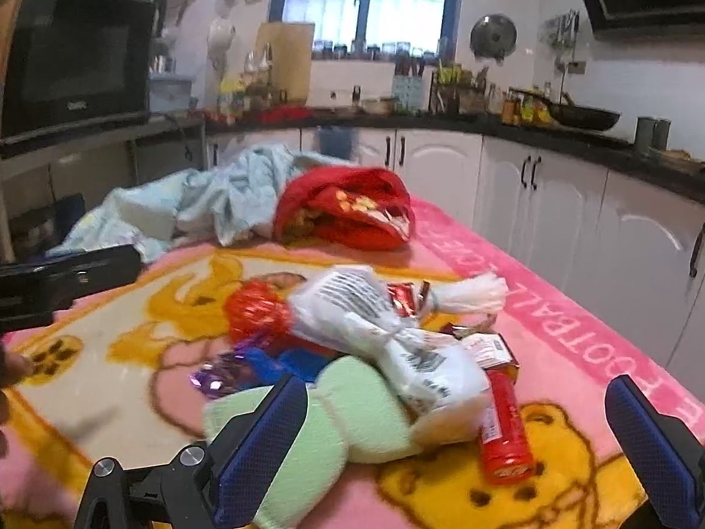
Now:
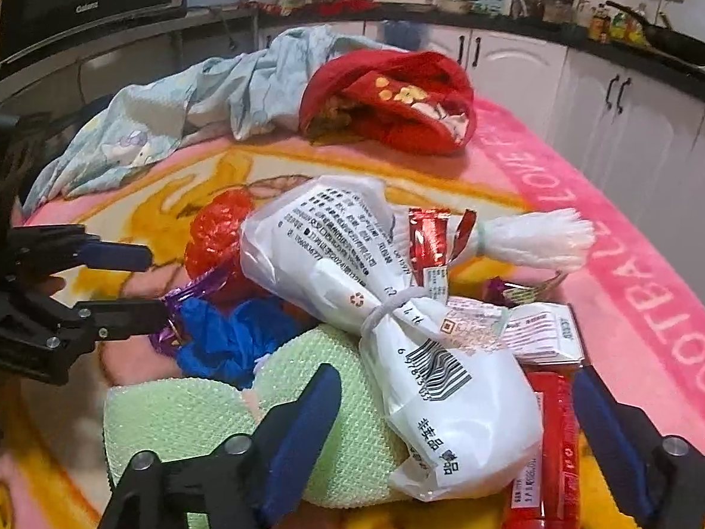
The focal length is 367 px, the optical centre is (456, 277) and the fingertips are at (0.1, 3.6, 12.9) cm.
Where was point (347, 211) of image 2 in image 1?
[359, 284]
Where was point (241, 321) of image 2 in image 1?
[286, 364]
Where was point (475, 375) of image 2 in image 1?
[448, 357]
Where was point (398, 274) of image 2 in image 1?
[394, 317]
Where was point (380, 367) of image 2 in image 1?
[392, 366]
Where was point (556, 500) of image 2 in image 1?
[511, 435]
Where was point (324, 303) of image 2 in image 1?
[352, 336]
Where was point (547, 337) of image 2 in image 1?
[486, 351]
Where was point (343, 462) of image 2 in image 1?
[375, 431]
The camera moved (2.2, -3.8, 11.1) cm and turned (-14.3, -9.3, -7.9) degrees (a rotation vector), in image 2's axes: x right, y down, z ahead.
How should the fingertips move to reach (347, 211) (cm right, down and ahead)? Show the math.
Match in image 1: (359, 284)
Lens distortion: small
Corrected for the turn = (359, 284) rotated by (14.3, 9.3, 7.9) degrees = (425, 183)
Disparity in x = 425 - 347 = 78 px
Pixels from centre = 425 - 456 = -31 px
Depth = (focal length × move right - pixels from centre × move ahead) / disparity = (367 × 2.2 - (-31) × 11.1) / 78 = (807.4 - (-344.1)) / 78 = 1151.5 / 78 = 14.8 cm
Right of the camera ≈ -4.6 cm
Down from the camera ≈ -2.7 cm
From the fingertips = (right, down, depth) - fingertips = (-4.6, -2.7, 14.8) - (0.1, 3.6, 12.9) = (-4.7, -6.3, 1.9) cm
Between the fingers? no
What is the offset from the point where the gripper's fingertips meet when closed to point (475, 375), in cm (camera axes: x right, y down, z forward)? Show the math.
Match in image 1: (448, 357)
Lens distortion: small
Corrected for the turn = (448, 357) rotated by (14.3, 9.3, 7.9) degrees = (503, 267)
Disparity in y = 267 - 375 = -108 px
Pixels from centre = 267 - 277 = -10 px
Depth = (focal length × move down - pixels from centre × move ahead) / disparity = (367 × (-3.8) - (-10) × 11.1) / (-108) = (-1394.6 - (-111)) / (-108) = -1283.6 / (-108) = 11.9 cm
Right of the camera = (x - centre x) × depth / focal length = (475 - 456) × 11.9 / 367 = 0.6 cm
Down from the camera = (y - centre y) × depth / focal length = (375 - 277) × 11.9 / 367 = 3.2 cm
From the fingertips = (right, down, depth) - fingertips = (0.6, 3.2, 11.9) - (0.1, 3.6, 12.9) = (0.5, -0.4, -1.0) cm
Between the fingers? yes
